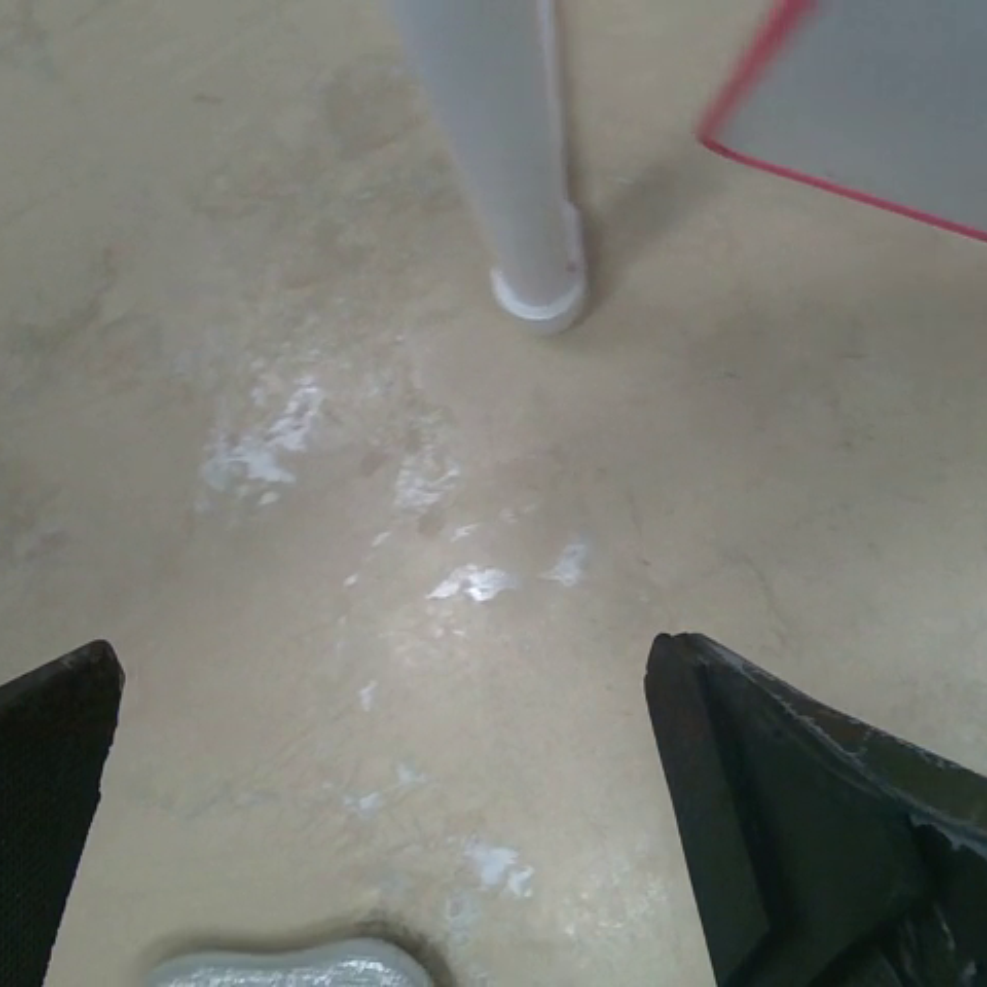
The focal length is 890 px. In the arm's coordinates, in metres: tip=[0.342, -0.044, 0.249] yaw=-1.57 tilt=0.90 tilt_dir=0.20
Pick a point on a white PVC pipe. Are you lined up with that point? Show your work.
White PVC pipe: pixel (478, 42)
Spot straight below the gripper: (550, 575)
Gap right in the picture ≈ 0.010 m, after correcting for the viewing angle (in raw pixels, the point is left of the landing spot)
Gap up in the picture ≈ 0.111 m
Picture right, in the arm's axes = (cos(yaw), sin(yaw)) = (cos(-1.57), sin(-1.57)) = (0.001, -1.000)
Picture up, in the arm's axes = (-sin(yaw), cos(yaw)) = (1.000, 0.001)
Move = gap right × picture right + gap up × picture up = 0.010 × (0.001, -1.000) + 0.111 × (1.000, 0.001) = (0.111, -0.010) m
Goal = tip + move = (0.342, -0.044) + (0.111, -0.010) = (0.453, -0.054) m
Length of the move = √(0.111² + (-0.010)²) = 0.111 m
Lined up (within 0.02 m)? 0.111 ≥ 0.02, so no
